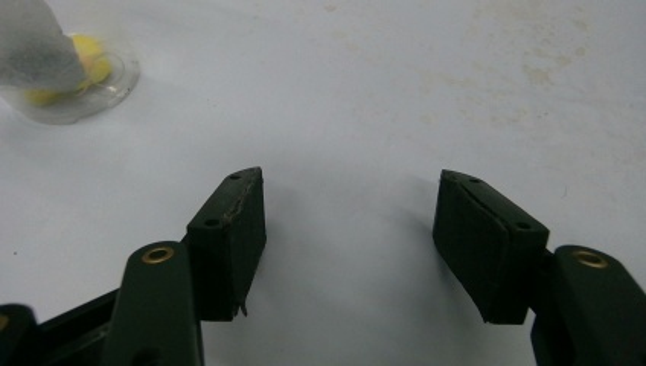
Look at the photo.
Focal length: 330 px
Tell which is farther away: the surface at column 313, row 77 or the surface at column 282, row 186. Tell me briefly.
It's the surface at column 313, row 77.
For the log: distance between the surface at column 282, row 186 and the surface at column 378, row 32 (m)? Tell me briefly.
Somewhere around 0.09 m.
Find the distance between the surface at column 243, row 321 and the surface at column 212, row 351. I need it in m. Tell me briefly.
Close to 0.01 m.
What's the z-distance of the surface at column 361, row 200 from the camera (m)? Tell me briefly.
Somewhere near 0.11 m.
At what distance from the camera does the surface at column 243, row 321 appear (m)? Tell me briefly.
Roughly 0.09 m from the viewpoint.
